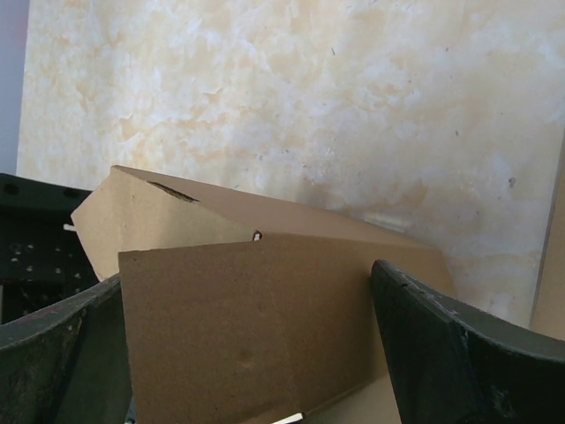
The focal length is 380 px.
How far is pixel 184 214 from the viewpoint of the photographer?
0.136 m

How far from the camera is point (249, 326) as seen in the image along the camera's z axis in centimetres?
10.4

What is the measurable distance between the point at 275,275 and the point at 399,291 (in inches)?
1.53

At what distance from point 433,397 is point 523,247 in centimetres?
17.2

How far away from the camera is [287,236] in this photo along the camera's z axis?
0.407 feet

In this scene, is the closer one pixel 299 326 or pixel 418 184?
pixel 299 326

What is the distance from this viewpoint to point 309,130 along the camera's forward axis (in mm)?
309

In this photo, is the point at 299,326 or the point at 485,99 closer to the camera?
the point at 299,326

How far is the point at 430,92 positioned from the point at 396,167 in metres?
0.053

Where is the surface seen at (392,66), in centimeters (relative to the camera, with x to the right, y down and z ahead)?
(7.7, -10.1, 26.8)

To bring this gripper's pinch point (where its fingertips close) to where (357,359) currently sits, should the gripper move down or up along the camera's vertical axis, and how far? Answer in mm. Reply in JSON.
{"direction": "down", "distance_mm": 29}

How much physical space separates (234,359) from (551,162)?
21.4cm

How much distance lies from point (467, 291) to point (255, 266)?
0.188 m

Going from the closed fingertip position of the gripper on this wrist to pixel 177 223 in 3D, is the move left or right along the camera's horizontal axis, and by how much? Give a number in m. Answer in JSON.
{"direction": "left", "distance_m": 0.031}

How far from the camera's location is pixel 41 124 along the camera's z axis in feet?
1.954

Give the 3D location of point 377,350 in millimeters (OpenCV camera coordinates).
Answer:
(35, 51, 141)

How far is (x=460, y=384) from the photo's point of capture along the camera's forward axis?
81mm

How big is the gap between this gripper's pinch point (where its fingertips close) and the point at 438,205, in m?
0.155

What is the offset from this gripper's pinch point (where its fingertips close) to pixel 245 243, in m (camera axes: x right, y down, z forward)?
(-0.003, -0.012, -0.036)

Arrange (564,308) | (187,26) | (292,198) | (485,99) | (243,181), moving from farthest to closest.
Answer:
(187,26) > (243,181) > (292,198) > (485,99) > (564,308)

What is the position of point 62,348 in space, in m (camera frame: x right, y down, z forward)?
(-0.047, 0.029, 0.079)

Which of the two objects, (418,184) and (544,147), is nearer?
(544,147)

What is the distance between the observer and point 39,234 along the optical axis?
0.801ft

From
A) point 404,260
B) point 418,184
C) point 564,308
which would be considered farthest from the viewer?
point 418,184

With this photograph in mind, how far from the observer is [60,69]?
0.549m

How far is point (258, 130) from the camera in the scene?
0.340 metres
